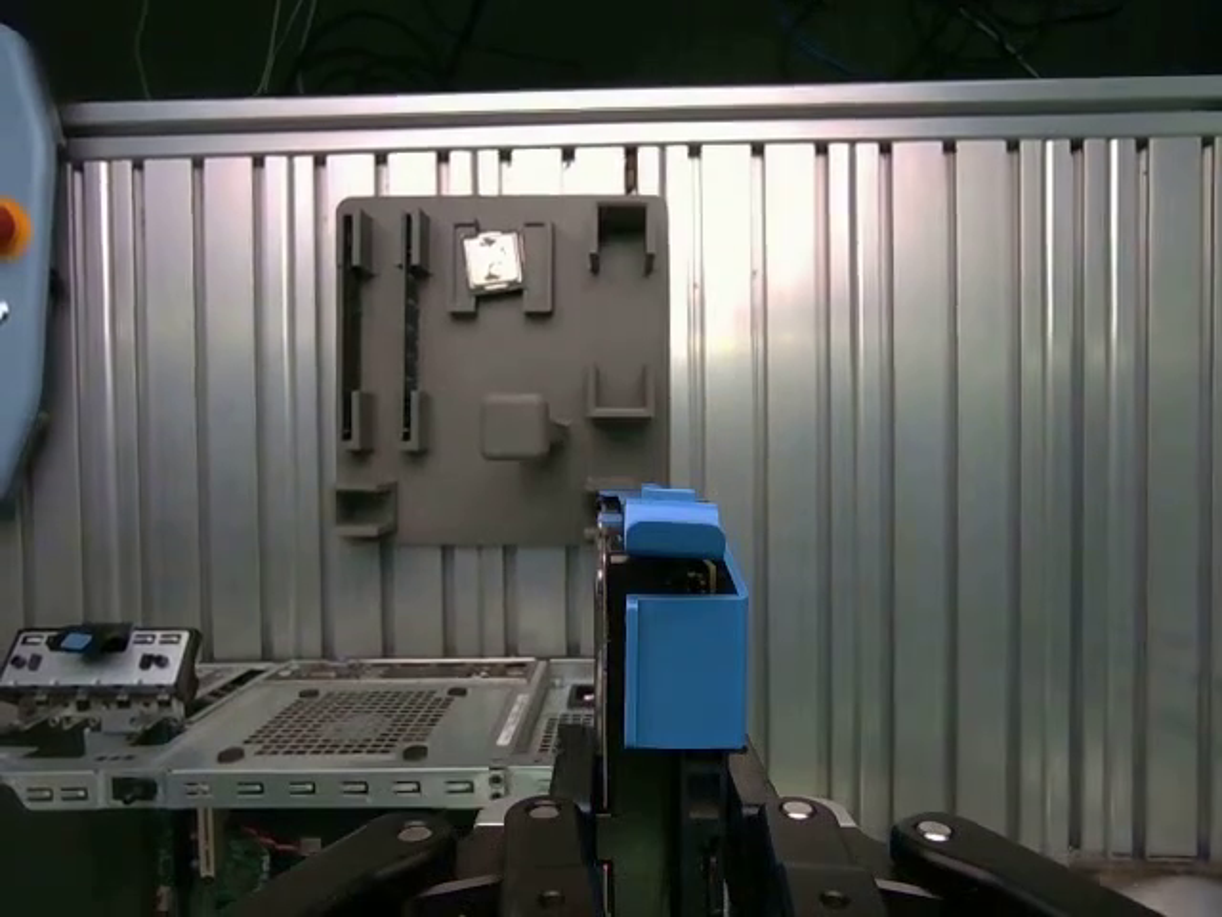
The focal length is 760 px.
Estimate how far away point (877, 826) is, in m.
0.48
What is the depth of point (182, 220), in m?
0.48
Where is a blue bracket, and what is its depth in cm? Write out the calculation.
Location: (684, 640)
Endpoints: (627, 619), (747, 618)
Size in pixels = √((747 - 627)² + (619 - 618)²) = 120 px
Real size ≈ 1.9 cm
Distance from the camera = focal length × real size / size in pixels = 760 × 1.9 / 120 = 12.0 cm
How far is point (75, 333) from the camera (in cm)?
48.4
